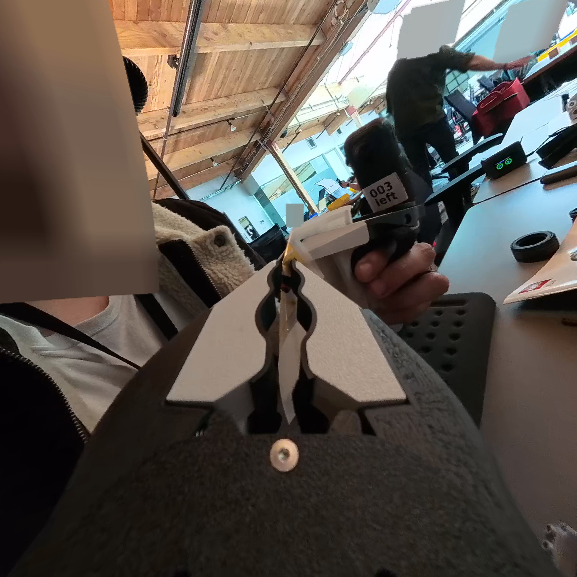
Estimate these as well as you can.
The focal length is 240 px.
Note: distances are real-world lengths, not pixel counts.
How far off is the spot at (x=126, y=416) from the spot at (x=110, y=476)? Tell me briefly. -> Just about 13 millimeters.
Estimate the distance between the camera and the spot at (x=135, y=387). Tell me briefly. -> Maybe 67 millimeters.
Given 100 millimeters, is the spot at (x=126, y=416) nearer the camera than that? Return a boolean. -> True
